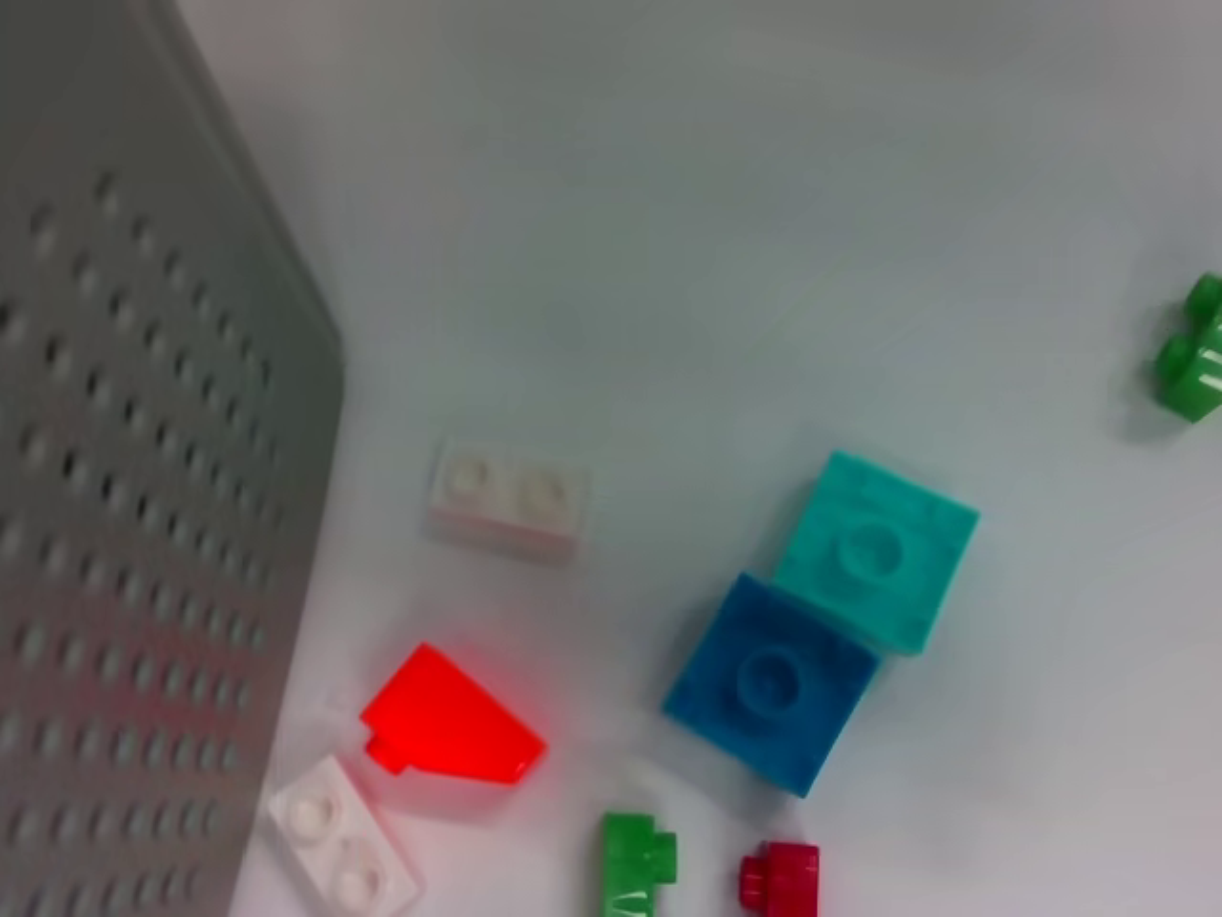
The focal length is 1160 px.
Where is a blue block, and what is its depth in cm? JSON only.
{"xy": [770, 688], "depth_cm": 22.8}
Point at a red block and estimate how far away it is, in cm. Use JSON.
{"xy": [434, 725], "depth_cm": 22.3}
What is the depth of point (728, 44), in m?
0.276
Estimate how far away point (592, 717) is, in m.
0.236
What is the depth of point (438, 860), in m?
0.230
